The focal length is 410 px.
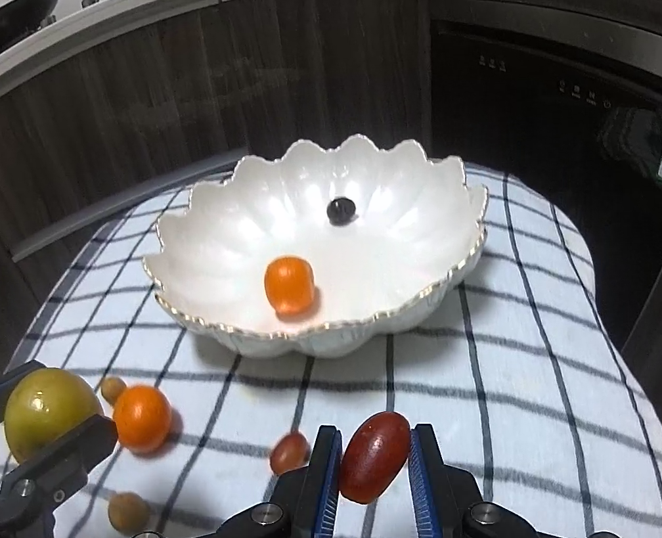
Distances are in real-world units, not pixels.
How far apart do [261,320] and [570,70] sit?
0.52 metres

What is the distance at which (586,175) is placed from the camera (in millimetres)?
494

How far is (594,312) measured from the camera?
276 mm

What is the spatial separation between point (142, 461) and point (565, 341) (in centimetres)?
31.5

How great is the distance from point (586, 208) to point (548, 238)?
0.785 feet

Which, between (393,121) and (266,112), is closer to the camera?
(266,112)

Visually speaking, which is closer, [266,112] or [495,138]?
[495,138]

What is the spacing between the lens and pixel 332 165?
1.433 ft

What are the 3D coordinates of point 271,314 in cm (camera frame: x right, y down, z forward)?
(-4.8, 3.6, 32.3)

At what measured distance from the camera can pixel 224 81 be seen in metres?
0.71

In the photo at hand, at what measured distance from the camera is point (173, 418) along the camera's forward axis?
0.865 ft

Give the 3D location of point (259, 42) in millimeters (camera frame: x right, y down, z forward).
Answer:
(-145, -439, 686)

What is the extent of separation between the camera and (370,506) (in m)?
0.20

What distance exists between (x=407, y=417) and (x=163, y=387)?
18.7 cm

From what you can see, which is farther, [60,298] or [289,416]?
[60,298]

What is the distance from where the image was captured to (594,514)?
0.15 m

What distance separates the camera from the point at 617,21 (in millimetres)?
336
